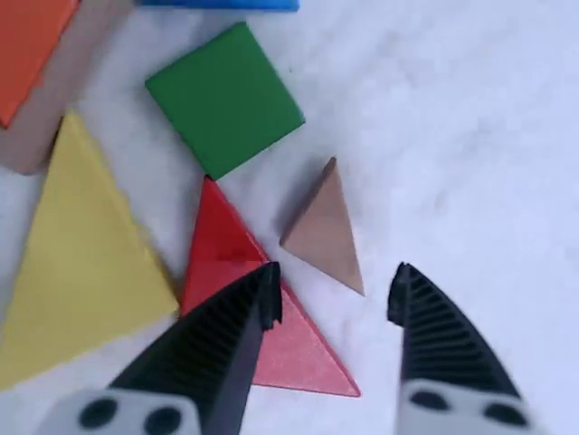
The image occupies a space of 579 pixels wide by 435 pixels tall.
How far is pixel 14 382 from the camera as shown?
13.0 centimetres

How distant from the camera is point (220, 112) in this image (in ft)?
0.407

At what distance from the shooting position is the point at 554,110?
15.2 centimetres

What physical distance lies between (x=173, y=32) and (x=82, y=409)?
10.7 centimetres

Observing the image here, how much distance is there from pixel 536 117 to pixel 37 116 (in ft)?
0.549

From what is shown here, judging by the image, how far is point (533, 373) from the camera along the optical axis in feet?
0.559

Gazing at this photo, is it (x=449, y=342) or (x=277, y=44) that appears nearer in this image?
(x=449, y=342)

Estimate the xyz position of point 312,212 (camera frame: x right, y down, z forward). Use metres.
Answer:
(0.004, -0.002, 0.135)

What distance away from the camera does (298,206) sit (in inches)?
5.61

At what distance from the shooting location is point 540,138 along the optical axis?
153 mm

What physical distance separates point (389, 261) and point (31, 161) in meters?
0.121

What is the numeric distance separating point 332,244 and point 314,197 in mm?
17

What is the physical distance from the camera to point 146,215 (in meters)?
0.135

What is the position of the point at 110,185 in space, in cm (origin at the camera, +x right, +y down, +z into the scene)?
(-5.9, -1.0, 12.8)

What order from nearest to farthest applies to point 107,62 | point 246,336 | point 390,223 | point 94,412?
point 94,412
point 246,336
point 107,62
point 390,223

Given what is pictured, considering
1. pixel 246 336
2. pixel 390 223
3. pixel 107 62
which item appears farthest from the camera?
pixel 390 223

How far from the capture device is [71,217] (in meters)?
0.125

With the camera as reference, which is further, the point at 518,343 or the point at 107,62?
the point at 518,343

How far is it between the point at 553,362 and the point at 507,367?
2.1 cm

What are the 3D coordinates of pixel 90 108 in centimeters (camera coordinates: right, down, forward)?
(-6.5, -3.4, 12.7)

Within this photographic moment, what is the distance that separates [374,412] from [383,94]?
0.397 ft

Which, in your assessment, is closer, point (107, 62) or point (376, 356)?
point (107, 62)

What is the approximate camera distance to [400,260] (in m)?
0.152
